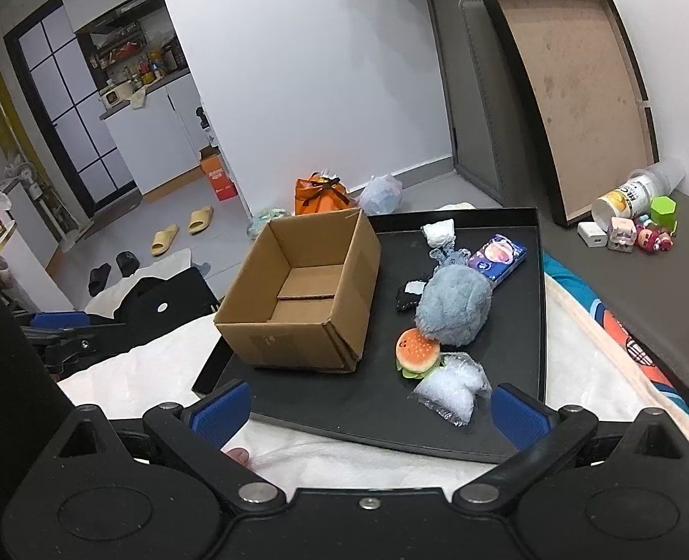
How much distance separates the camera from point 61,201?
Roughly 2.52 meters
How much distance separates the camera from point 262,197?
Roughly 1.49 meters
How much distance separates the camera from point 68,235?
Roughly 2.55 meters
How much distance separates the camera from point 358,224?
Roughly 0.48 meters
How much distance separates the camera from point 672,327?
Roughly 0.35 meters
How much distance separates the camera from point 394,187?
Roughly 1.38 meters
